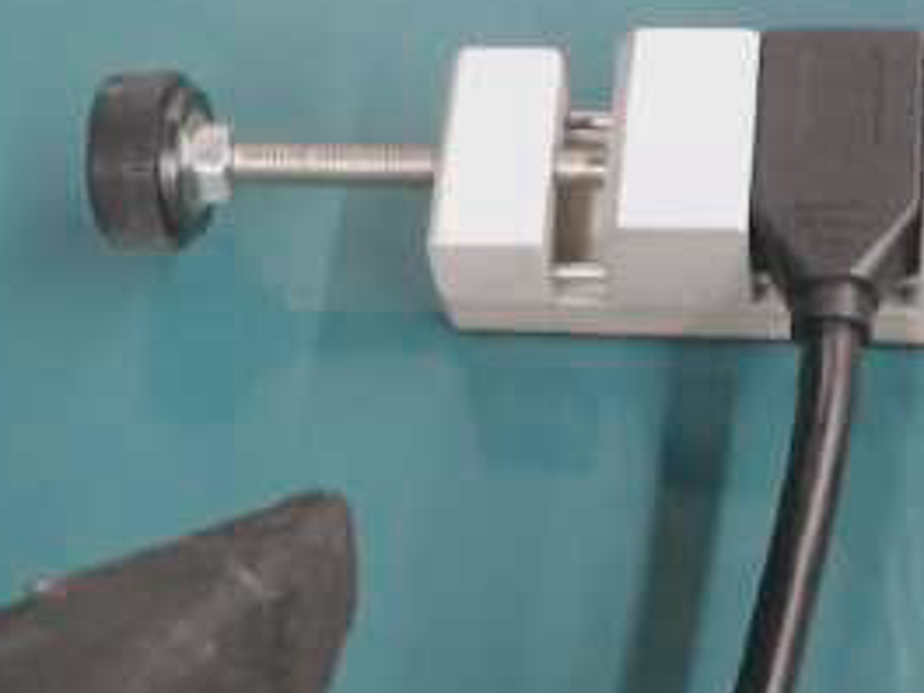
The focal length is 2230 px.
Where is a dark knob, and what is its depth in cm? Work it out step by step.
Location: (141, 117)
Endpoints: (150, 71), (150, 250)
Apparent size = 250 - 71 = 179 px
Physical size ≈ 1.9 cm
Depth = focal length · physical size / apparent size = 2230 · 1.9 / 179 = 23.7 cm
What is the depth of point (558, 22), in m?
0.261
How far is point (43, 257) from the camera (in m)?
0.252
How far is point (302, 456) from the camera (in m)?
0.237
